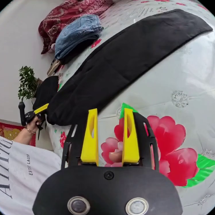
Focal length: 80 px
In this picture, how far from the camera is the surface at (174, 93)?
A. 1.2 inches
B. 2.4 inches
C. 5.1 inches
Answer: C
Need depth of the surface at (127, 91) from the camera.
A. 1.4 inches
B. 7.9 inches
C. 4.5 inches
D. 2.5 inches
Answer: B
What distance is the surface at (77, 169) from the camera at?
A. 1.7 inches
B. 0.6 inches
C. 1.0 inches
Answer: A
Along the viewing direction, how far away is the surface at (105, 123)?
A. 16.9 inches
B. 8.5 inches
Answer: B
Looking at this photo, is the surface at (90, 104) or the surface at (105, 154) farther from where the picture was taken?
A. the surface at (105, 154)
B. the surface at (90, 104)
Answer: B
Depth of the surface at (111, 84) from the viewer?
A. 4.0 inches
B. 8.4 inches
C. 1.9 inches
D. 0.9 inches
Answer: B
